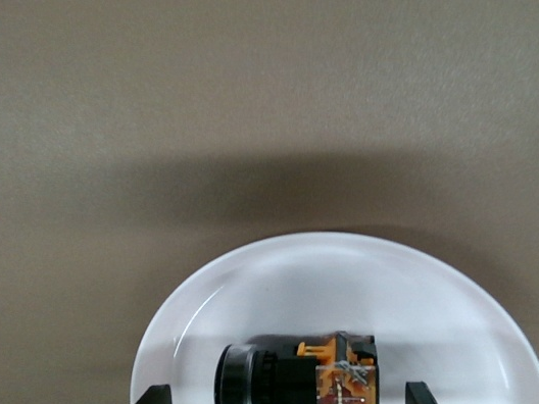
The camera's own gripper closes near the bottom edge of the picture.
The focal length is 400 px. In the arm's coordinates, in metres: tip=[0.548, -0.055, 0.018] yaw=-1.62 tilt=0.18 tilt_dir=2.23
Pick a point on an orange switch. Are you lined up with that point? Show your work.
Orange switch: at (297, 394)
Where the gripper would land: (288, 390)
Gap right in the picture ≈ 0.005 m
Gap up in the picture ≈ 0.001 m
Picture right, in the arm's axes = (cos(yaw), sin(yaw)) = (cos(-1.62), sin(-1.62)) = (-0.049, -0.999)
Picture up, in the arm's axes = (-sin(yaw), cos(yaw)) = (0.999, -0.049)
Move = gap right * picture right + gap up * picture up = 0.005 * (-0.049, -0.999) + 0.001 * (0.999, -0.049) = (0.001, -0.005) m
Goal = tip + move = (0.548, -0.055) + (0.001, -0.005) = (0.549, -0.060) m
Length of the move = sqrt(0.001^2 + (-0.005)^2) = 0.005 m
Lined up (within 0.02 m)? 0.005 < 0.02, so yes
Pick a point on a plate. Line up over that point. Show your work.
Plate: at (455, 306)
Where the gripper would land: (288, 390)
Gap right in the picture ≈ 0.068 m
Gap up in the picture ≈ 0.033 m
Picture right, in the arm's axes = (cos(yaw), sin(yaw)) = (cos(-1.62), sin(-1.62)) = (-0.049, -0.999)
Picture up, in the arm's axes = (-sin(yaw), cos(yaw)) = (0.999, -0.049)
Move = gap right * picture right + gap up * picture up = 0.068 * (-0.049, -0.999) + 0.033 * (0.999, -0.049) = (0.030, -0.070) m
Goal = tip + move = (0.548, -0.055) + (0.030, -0.070) = (0.578, -0.125) m
Length of the move = sqrt(0.030^2 + (-0.070)^2) = 0.076 m
Lined up already (within 0.02 m)? 0.076 >= 0.02, so no
